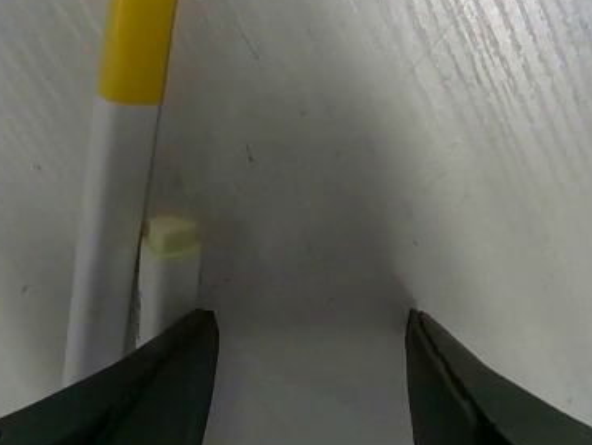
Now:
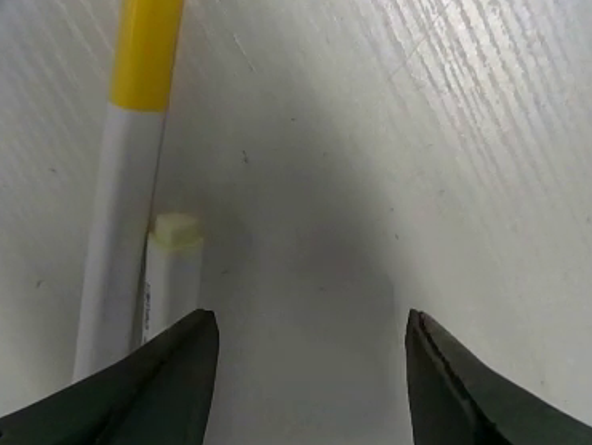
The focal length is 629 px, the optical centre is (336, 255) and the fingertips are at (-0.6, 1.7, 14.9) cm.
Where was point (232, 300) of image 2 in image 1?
[233, 309]
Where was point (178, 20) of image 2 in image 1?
[174, 0]
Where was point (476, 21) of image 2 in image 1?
[510, 5]
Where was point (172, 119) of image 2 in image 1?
[167, 112]
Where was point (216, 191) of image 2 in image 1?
[217, 193]
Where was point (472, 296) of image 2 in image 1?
[497, 309]
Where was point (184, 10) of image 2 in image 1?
out of view
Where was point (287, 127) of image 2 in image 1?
[296, 122]
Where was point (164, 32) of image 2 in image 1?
[157, 15]
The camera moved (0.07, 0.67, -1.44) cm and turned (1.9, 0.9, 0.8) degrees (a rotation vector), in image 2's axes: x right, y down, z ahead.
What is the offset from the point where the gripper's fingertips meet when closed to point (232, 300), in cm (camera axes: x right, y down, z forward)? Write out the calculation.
Same point in image 1: (233, 309)
Lens distortion: small
With the camera's turn undone = (233, 309) rotated by (-1.9, -0.9, -0.8) degrees = (223, 332)
Disparity in y = 332 - 300 = 32 px
Pixels from centre = 332 - 255 = 77 px
Depth = (focal length * move down - pixels from centre * move ahead) / disparity = (629 * 0.67 - 77 * (-1.44)) / 32 = (421.43 - (-110.88)) / 32 = 532.31 / 32 = 16.6 cm
Right of the camera = (x - centre x) * depth / focal length = (232 - 336) * 16.6 / 629 = -2.7 cm
Down from the camera = (y - centre y) * depth / focal length = (300 - 255) * 16.6 / 629 = 1.2 cm
From the fingertips = (right, down, depth) - fingertips = (-2.7, 1.2, 16.6) - (-0.6, 1.7, 14.9) = (-2.1, -0.5, 1.7) cm
Between the fingers? maybe
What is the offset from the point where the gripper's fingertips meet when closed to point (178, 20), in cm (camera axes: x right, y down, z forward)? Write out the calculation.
Same point in image 1: (174, 0)
Lens distortion: small
With the camera's turn undone = (174, 0) rotated by (-1.9, -0.9, -0.8) degrees = (162, 25)
Disparity in x = 162 - 178 = -16 px
Pixels from centre = 162 - 336 = -174 px
Depth = (focal length * move right - pixels from centre * move ahead) / disparity = (629 * 0.07 - (-174) * (-1.44)) / (-16) = (44.03 - 250.56) / (-16) = -206.53 / (-16) = 12.9 cm
Right of the camera = (x - centre x) * depth / focal length = (178 - 336) * 12.9 / 629 = -3.2 cm
Down from the camera = (y - centre y) * depth / focal length = (20 - 255) * 12.9 / 629 = -4.8 cm
From the fingertips = (right, down, depth) - fingertips = (-3.2, -4.8, 12.9) - (-0.6, 1.7, 14.9) = (-2.6, -6.5, -2.0) cm
Between the fingers? no
